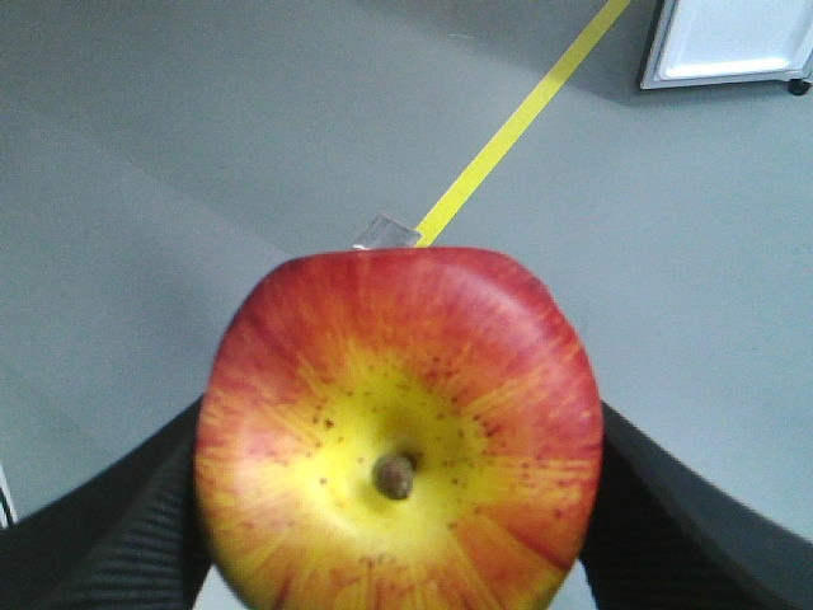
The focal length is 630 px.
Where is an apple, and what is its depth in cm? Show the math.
Location: (399, 441)
Endpoints: (198, 428), (601, 428)
Size in the image = 601 − 198 = 403 px
Physical size ≈ 6.5 cm
Depth = focal length × physical size ÷ size in the image = 630 × 6.5 ÷ 403 = 10.2 cm
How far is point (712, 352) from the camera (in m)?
1.181
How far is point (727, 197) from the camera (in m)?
1.363
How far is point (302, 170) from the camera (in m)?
1.534
